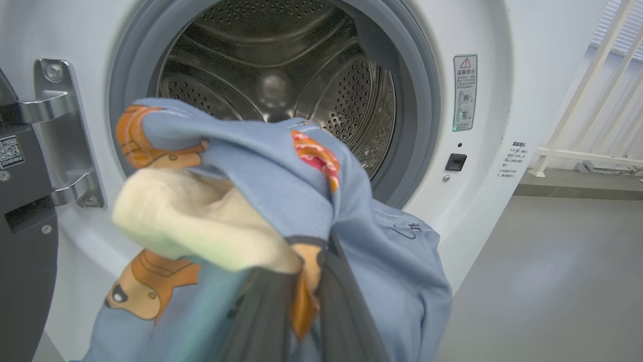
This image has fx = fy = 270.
If you measured from the camera, would the drum at <274, 76> or point <509, 153> be closer? Point <509, 153>
Can you tell how far point <109, 152> is from the camera? 23.8 centimeters
Is point <326, 72> or point <490, 31> the nearer one? Point <490, 31>
Point <532, 27> is how far from the camera? 23.6 centimeters
